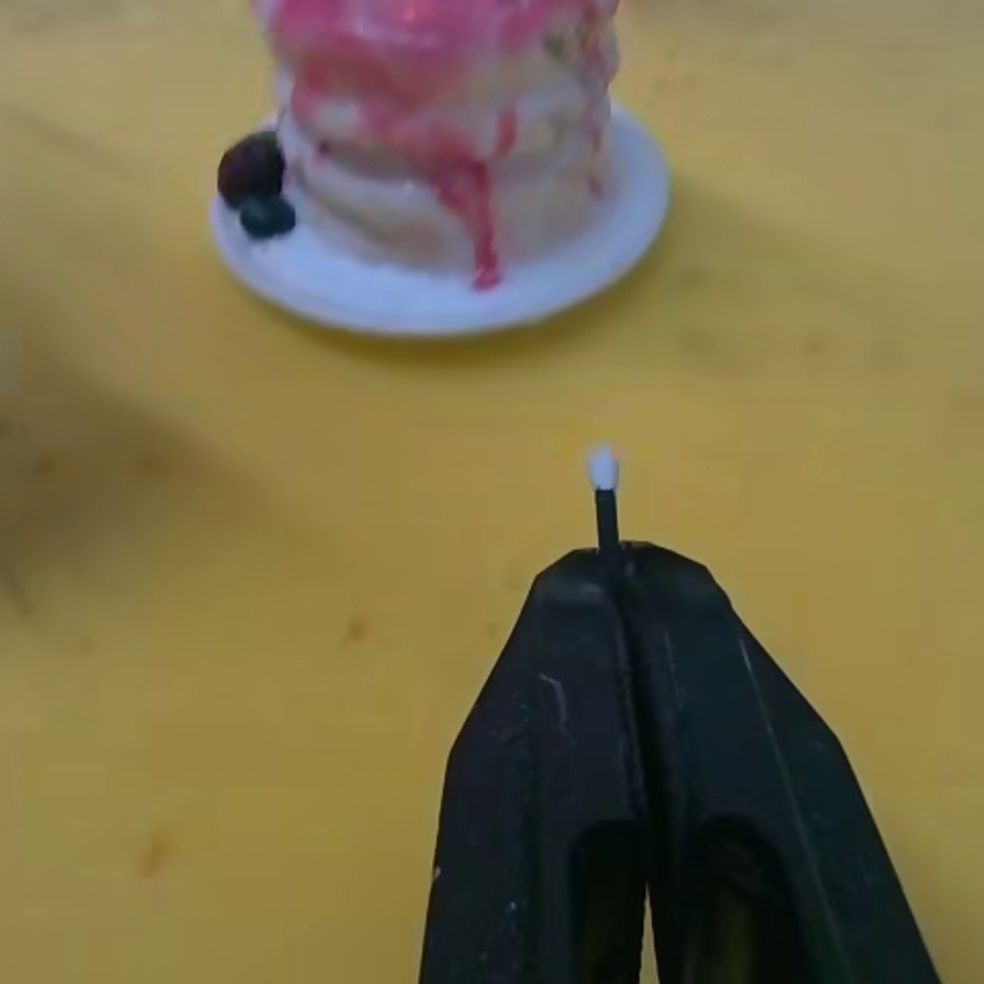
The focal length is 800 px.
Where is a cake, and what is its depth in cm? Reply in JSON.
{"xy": [443, 124], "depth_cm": 16.4}
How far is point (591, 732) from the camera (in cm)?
6.4
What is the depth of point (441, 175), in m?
0.17
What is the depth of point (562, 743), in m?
0.06
